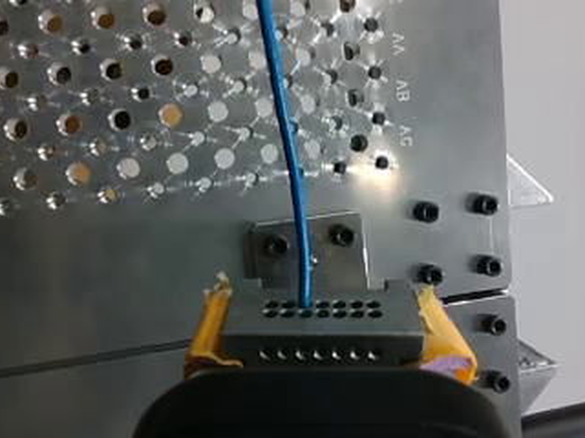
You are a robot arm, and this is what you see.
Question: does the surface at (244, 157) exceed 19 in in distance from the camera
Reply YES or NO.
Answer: NO.

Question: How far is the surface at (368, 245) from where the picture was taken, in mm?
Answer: 254 mm.

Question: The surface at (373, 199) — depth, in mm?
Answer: 252 mm.

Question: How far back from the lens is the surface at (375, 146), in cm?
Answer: 24.9 cm.

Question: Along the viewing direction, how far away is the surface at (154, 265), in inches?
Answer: 9.4 in.

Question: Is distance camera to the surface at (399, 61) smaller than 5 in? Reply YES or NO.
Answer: NO.

